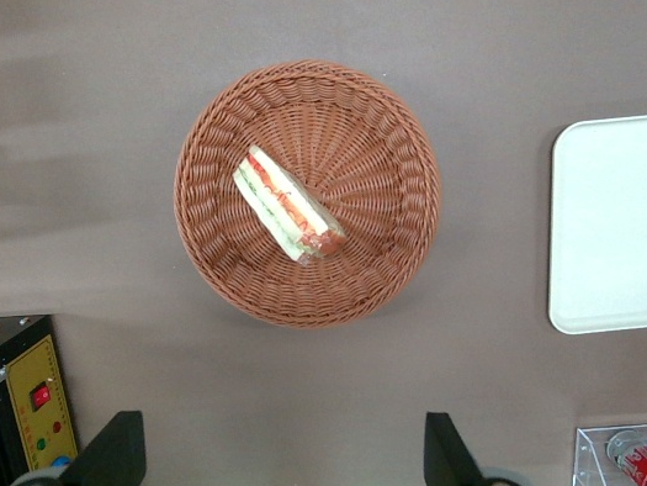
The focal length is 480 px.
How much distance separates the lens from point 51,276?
60.4cm

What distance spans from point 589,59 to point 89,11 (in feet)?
1.853

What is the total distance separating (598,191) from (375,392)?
377 millimetres

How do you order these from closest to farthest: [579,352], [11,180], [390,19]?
[390,19] → [11,180] → [579,352]

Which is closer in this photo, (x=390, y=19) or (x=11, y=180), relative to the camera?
(x=390, y=19)

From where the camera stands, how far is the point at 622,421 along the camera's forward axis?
0.646 meters

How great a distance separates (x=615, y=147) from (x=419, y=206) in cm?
24.9

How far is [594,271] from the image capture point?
600 mm

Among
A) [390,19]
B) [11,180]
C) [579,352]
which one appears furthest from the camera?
[579,352]

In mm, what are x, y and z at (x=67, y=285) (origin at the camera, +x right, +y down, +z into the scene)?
(-328, 55, 607)

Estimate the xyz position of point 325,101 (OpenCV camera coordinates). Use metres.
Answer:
(0.003, -0.158, 0.545)

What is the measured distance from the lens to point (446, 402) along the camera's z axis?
0.641 meters

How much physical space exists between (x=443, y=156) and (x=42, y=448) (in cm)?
59.9

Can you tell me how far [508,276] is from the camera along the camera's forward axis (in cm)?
60.4

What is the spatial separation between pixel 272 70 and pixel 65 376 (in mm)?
482

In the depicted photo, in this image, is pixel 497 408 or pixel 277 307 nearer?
pixel 277 307

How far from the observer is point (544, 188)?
58.0cm

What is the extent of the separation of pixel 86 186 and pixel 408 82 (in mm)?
402

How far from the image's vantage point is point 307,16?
0.542m

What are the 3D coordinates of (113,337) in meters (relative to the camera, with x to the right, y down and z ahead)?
(-0.275, 0.124, 0.621)

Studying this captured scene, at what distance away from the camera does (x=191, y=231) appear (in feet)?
1.767

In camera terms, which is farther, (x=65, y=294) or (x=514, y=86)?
(x=65, y=294)

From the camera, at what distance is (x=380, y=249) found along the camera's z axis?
58.0 cm
